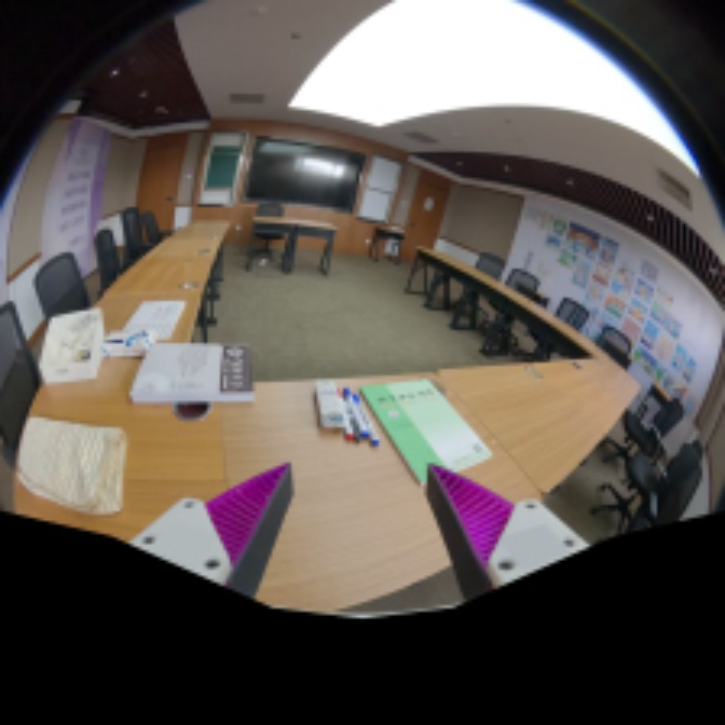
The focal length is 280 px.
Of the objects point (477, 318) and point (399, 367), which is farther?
point (477, 318)

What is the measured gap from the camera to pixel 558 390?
981mm

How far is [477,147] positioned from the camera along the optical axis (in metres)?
3.15

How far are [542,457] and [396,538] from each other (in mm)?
479

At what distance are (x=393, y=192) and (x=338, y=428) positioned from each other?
6066 millimetres

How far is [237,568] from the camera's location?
0.06 m

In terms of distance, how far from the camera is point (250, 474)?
0.42m

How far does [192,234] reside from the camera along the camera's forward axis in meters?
1.87

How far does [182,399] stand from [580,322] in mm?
3821

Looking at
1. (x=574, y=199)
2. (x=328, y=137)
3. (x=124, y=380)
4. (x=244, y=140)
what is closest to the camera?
(x=124, y=380)

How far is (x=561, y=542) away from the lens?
0.198ft

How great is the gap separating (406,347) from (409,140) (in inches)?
160.67

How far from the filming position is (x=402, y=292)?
421.5 centimetres

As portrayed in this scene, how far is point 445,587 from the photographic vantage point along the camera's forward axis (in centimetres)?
91.0

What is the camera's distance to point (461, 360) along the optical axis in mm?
2731

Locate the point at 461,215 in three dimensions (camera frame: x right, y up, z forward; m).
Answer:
(2.317, 3.454, 5.768)

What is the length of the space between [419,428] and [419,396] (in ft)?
0.40

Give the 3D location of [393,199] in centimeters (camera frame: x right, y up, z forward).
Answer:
(65.0, 349.7, 536.9)

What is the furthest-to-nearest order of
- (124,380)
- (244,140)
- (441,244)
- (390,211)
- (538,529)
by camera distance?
(441,244) → (390,211) → (244,140) → (124,380) → (538,529)

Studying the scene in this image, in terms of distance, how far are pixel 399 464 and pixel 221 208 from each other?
17.682ft

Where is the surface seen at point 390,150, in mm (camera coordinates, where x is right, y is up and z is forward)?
(556, 4352, 4619)

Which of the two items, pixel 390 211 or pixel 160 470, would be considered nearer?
pixel 160 470

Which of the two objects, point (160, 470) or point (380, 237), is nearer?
point (160, 470)
